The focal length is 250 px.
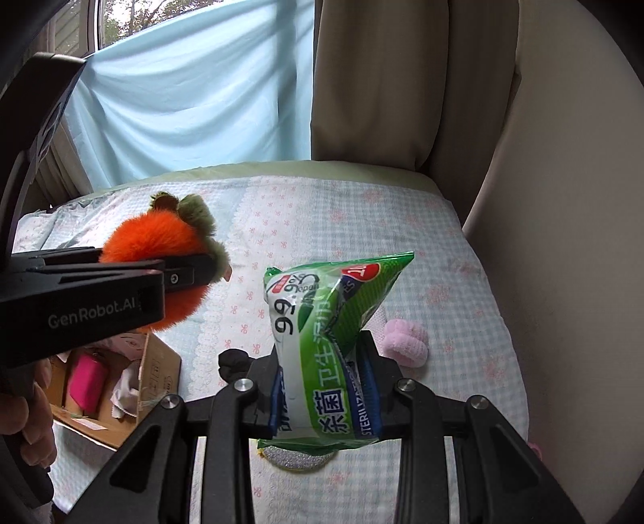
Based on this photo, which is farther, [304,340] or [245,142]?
[245,142]

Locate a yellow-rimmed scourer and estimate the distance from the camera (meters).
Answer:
(298, 458), 0.247 meters

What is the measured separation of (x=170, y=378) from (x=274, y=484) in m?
0.21

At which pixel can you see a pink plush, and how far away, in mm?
[405, 343], 304 mm

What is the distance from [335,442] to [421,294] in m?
0.38

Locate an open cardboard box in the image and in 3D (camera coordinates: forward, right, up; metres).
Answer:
(159, 368), at (0.261, -0.221, -0.125)

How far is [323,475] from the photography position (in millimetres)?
242

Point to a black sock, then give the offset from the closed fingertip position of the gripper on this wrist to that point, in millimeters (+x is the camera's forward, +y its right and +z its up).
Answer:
[234,361], offset (169, -119, -77)

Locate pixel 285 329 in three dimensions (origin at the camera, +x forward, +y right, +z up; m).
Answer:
(0.089, -0.014, -0.020)

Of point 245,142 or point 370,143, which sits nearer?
point 370,143

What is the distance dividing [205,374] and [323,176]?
546 millimetres

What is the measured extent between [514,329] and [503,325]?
230 millimetres

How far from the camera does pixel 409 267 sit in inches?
17.62

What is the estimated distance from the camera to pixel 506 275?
55.3 cm

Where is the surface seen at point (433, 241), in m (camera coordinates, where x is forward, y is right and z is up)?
(0.492, 0.238, 0.074)

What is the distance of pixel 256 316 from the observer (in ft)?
1.27

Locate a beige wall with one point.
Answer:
(564,202)

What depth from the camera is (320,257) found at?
45.8 cm

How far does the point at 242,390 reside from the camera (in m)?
0.07

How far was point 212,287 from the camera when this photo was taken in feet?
1.37

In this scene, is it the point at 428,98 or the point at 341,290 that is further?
the point at 428,98

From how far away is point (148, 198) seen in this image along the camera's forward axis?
0.59m
